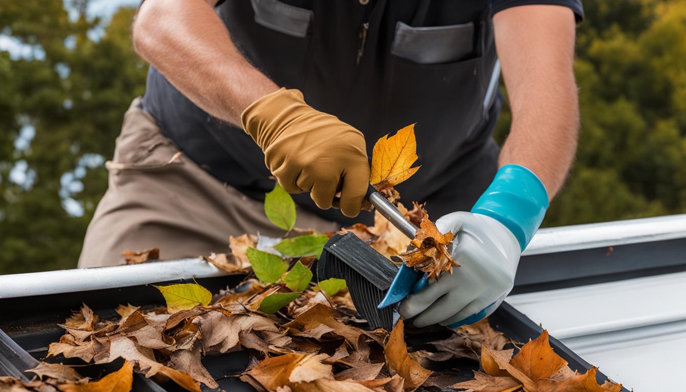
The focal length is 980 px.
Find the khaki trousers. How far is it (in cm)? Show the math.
Position in the image: (169, 203)
Edge pixels: (107, 191), (337, 228)
Span in pixels = sqrt((337 - 107)**2 + (228 - 191)**2) = 233 px
Real span ~ 37.4 cm
Depth = focal length * real span / span in pixels = 980 * 37.4 / 233 = 157.3 cm
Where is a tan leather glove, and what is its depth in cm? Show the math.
Position in the image: (309, 149)
Edge pixels: (253, 102), (363, 196)
Span in pixels = sqrt((363 - 253)**2 + (196 - 102)**2) = 145 px
Real span ~ 16.3 cm
Depth = focal length * real span / span in pixels = 980 * 16.3 / 145 = 110.2 cm
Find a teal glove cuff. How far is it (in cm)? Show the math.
Position in the image: (515, 202)
Edge pixels: (500, 168), (532, 237)
Span in pixels = sqrt((532 - 500)**2 + (237 - 168)**2) = 76 px
Real span ~ 8.6 cm
Depth = focal length * real span / span in pixels = 980 * 8.6 / 76 = 110.9 cm
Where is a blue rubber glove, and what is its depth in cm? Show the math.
Position in the image: (482, 251)
Edge pixels: (424, 325), (533, 173)
Span in pixels = sqrt((533 - 424)**2 + (325 - 173)**2) = 187 px
Real span ~ 20.1 cm
Depth = focal length * real span / span in pixels = 980 * 20.1 / 187 = 105.3 cm
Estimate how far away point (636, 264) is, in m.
1.30
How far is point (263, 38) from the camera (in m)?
1.47
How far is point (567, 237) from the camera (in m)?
1.27
